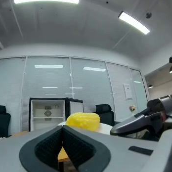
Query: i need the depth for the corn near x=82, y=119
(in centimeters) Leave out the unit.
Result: 15.9
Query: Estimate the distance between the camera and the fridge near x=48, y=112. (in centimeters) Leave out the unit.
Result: 82.7
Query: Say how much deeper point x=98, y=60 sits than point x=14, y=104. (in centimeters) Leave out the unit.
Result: 128.6
